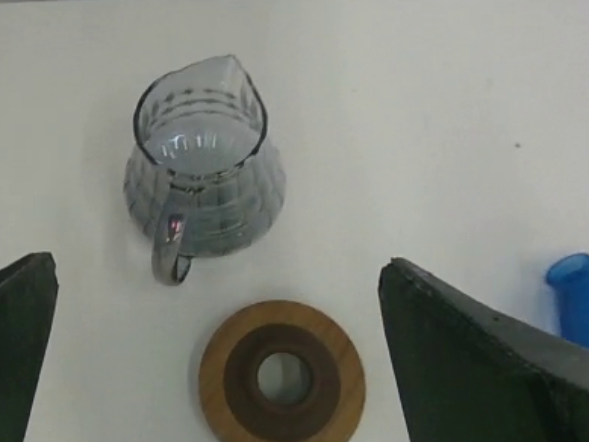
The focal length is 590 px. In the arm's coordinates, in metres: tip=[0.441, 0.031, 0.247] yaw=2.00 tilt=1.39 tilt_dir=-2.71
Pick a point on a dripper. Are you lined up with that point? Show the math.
Dripper: at (229, 388)
Spot straight below the gripper: (228, 416)
Gap right in the picture ≈ 0.002 m
Gap up in the picture ≈ 0.016 m
Picture right, in the arm's axes = (cos(yaw), sin(yaw)) = (cos(2.00), sin(2.00)) = (-0.416, 0.909)
Picture up, in the arm's axes = (-sin(yaw), cos(yaw)) = (-0.909, -0.416)
Move = gap right * picture right + gap up * picture up = 0.002 * (-0.416, 0.909) + 0.016 * (-0.909, -0.416) = (-0.015, -0.005) m
Goal = tip + move = (0.441, 0.031) + (-0.015, -0.005) = (0.426, 0.026) m
Distance to move = sqrt((-0.015)^2 + (-0.005)^2) = 0.016 m
Lined up (within 0.02 m)? 0.016 < 0.02, so yes
